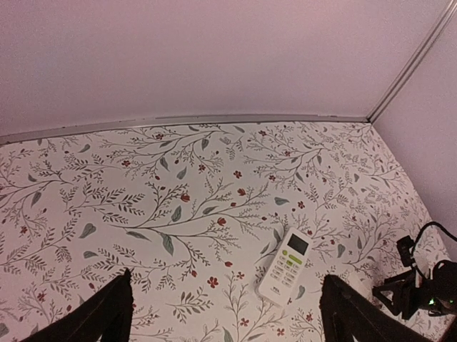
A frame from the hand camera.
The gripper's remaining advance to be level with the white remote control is 0.17 m.
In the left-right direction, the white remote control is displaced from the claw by 0.08 m right.
